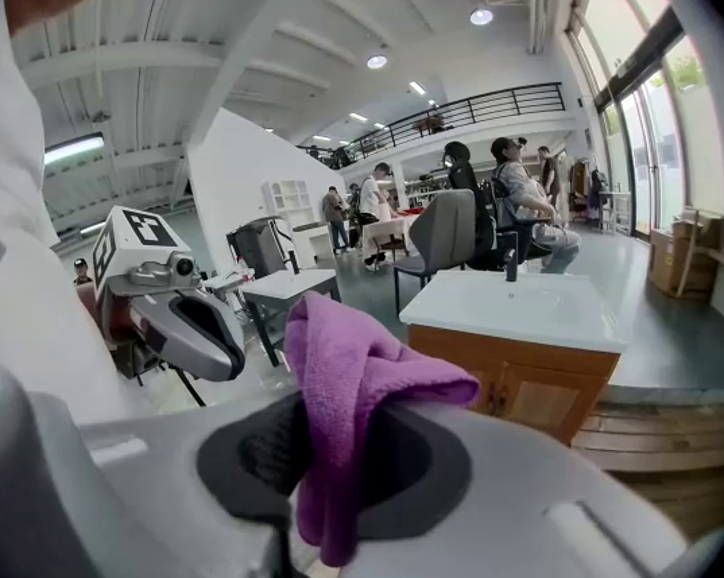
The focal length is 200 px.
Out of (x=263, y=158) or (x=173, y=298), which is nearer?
(x=173, y=298)

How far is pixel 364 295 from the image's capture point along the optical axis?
2401mm

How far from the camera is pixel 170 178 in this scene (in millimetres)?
2803

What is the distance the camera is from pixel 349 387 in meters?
0.081

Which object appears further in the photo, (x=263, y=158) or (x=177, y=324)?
(x=263, y=158)

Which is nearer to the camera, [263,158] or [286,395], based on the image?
[286,395]

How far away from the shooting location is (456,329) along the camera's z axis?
536mm

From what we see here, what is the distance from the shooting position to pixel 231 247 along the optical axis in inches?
102.11

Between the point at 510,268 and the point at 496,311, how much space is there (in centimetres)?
25.6

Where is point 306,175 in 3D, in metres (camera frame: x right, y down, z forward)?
(-1.276, -2.715, 4.341)

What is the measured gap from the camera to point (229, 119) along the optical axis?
238.1 centimetres

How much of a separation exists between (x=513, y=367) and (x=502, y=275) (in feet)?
1.370

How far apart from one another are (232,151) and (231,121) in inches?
23.13

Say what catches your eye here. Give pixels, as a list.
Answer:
- purple cloth (359,373)

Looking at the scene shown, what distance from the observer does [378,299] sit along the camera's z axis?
2.232 metres

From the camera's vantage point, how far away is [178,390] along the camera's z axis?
1.410 m

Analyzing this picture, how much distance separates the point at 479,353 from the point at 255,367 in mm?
1848

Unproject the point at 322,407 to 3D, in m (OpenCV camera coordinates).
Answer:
(-0.015, 0.050, 0.077)
